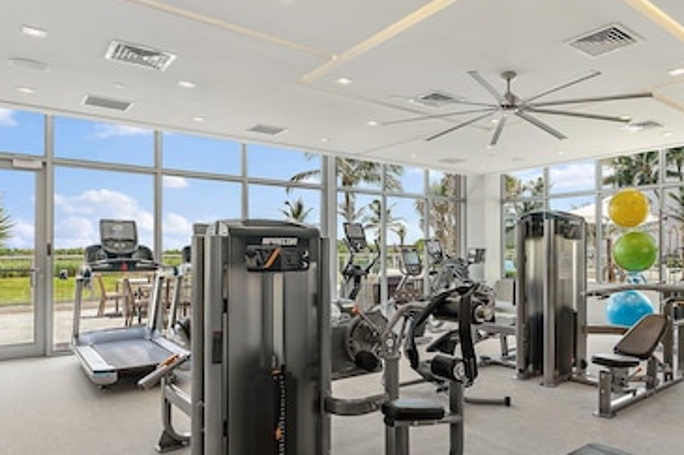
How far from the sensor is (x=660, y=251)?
867 centimetres

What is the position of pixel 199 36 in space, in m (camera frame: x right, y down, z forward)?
(-1.13, -1.58, 4.68)

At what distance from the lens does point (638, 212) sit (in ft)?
21.4

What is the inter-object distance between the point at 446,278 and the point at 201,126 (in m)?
4.34

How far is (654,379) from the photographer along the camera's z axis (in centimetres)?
468

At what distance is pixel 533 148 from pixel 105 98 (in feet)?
20.3

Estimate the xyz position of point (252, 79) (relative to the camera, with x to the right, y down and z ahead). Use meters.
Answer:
(-0.87, -1.53, 5.74)

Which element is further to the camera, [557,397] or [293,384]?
[557,397]

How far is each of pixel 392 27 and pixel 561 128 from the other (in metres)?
3.81

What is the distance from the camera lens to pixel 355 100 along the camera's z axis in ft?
20.7

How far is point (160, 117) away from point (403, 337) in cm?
526

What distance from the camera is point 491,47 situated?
14.6 ft

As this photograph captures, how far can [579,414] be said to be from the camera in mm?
4226

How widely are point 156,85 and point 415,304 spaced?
13.8 ft

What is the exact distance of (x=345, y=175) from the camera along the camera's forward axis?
10021 millimetres

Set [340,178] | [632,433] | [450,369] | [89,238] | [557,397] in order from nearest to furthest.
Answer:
[450,369] < [632,433] < [557,397] < [89,238] < [340,178]

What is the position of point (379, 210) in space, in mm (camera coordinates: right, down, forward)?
(812, -324, 10426)

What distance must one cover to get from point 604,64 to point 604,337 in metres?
4.99

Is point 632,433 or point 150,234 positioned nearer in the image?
point 632,433

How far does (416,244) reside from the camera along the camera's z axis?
35.6 ft

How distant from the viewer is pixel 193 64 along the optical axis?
17.6 ft

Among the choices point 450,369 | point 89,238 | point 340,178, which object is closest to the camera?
point 450,369

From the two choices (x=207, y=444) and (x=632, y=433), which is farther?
(x=632, y=433)
